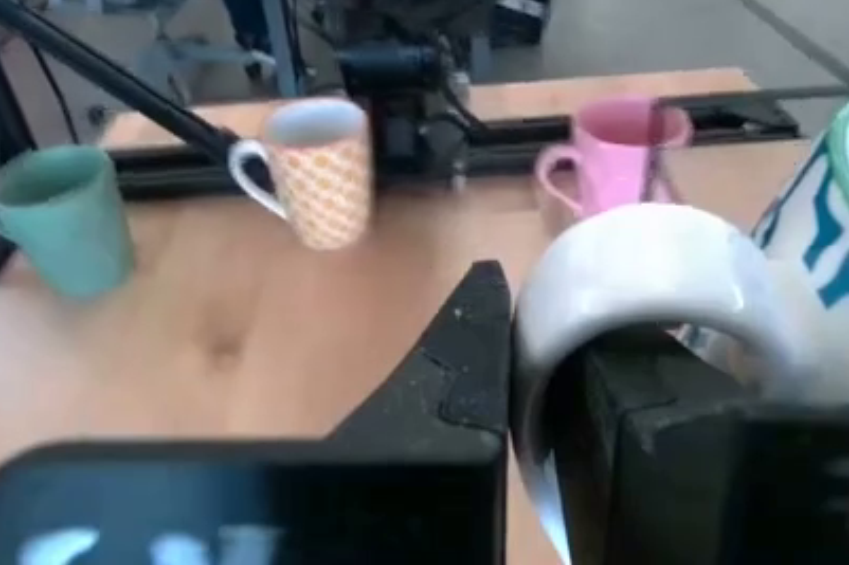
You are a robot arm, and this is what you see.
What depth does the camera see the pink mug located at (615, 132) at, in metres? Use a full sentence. The camera sees the pink mug located at (615, 132) at a depth of 0.564 m.
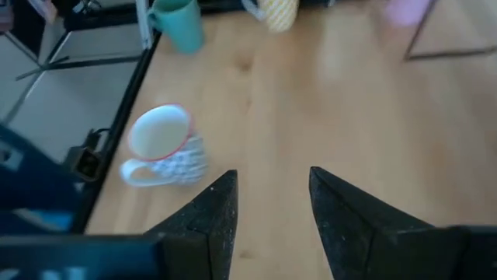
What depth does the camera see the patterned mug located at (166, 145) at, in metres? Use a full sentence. The camera sees the patterned mug located at (166, 145) at a depth of 0.334 m.
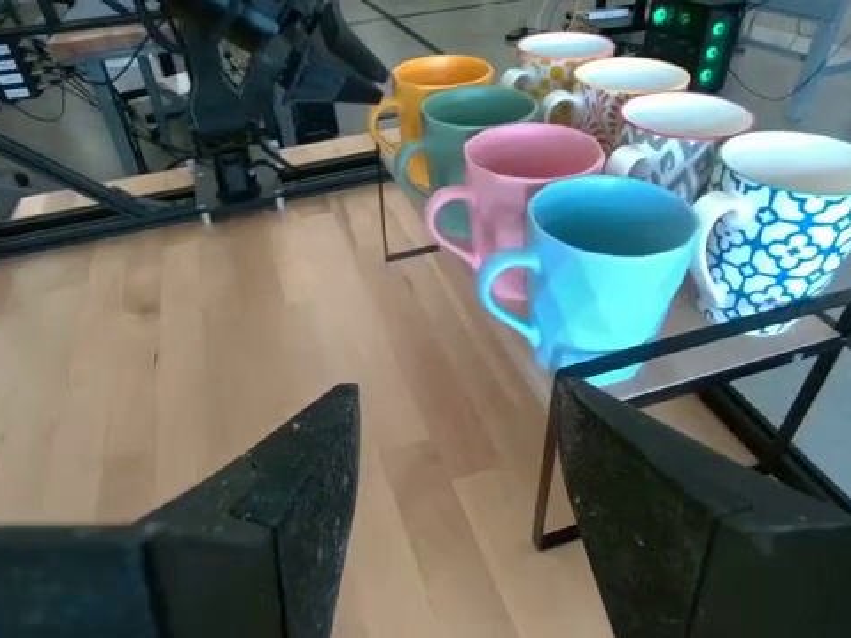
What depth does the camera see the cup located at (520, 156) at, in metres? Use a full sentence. The camera sees the cup located at (520, 156) at a depth of 0.395 m.
